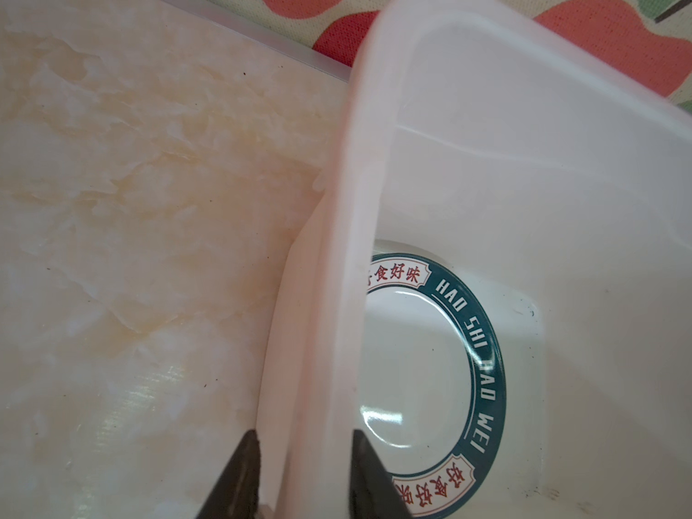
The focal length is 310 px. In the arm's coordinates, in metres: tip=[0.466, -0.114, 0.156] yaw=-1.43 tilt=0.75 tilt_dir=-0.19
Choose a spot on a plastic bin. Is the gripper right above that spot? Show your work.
Plastic bin: at (513, 163)
Spot straight below the gripper: (302, 446)
Error right in the image ≈ 0.115 m
Error up in the image ≈ 0.113 m
Image right, in the arm's axes = (cos(yaw), sin(yaw)) = (cos(-1.43), sin(-1.43)) = (0.140, -0.990)
Image up, in the arm's axes = (-sin(yaw), cos(yaw)) = (0.990, 0.140)
Move = error right × image right + error up × image up = 0.115 × (0.140, -0.990) + 0.113 × (0.990, 0.140) = (0.128, -0.098) m
New position = tip + move = (0.466, -0.114) + (0.128, -0.098) = (0.594, -0.212) m
Length of the move = √(0.128² + (-0.098)²) = 0.161 m
Lined up (within 0.02 m)? 0.161 ≥ 0.02, so no
